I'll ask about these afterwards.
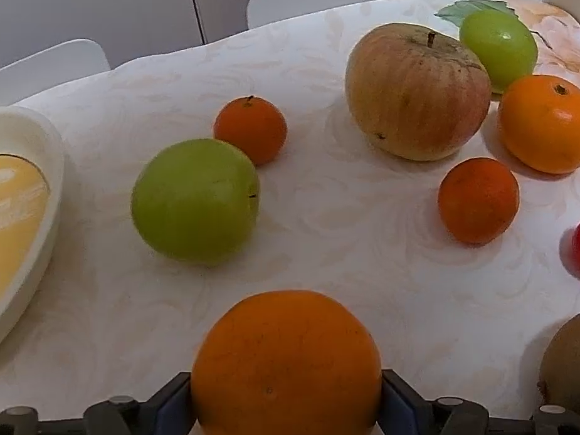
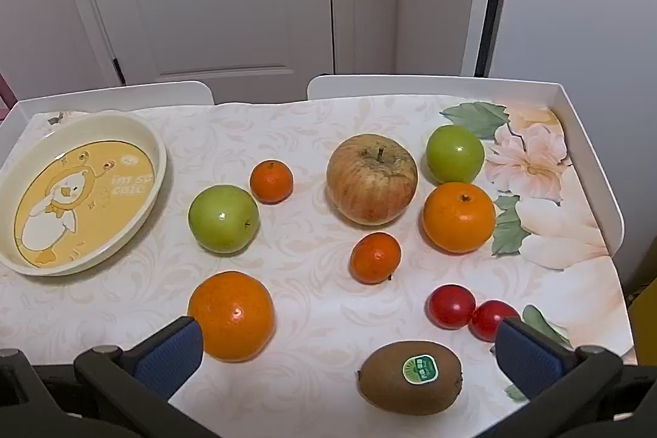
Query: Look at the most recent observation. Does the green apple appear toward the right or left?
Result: left
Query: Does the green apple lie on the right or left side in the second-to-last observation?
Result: left
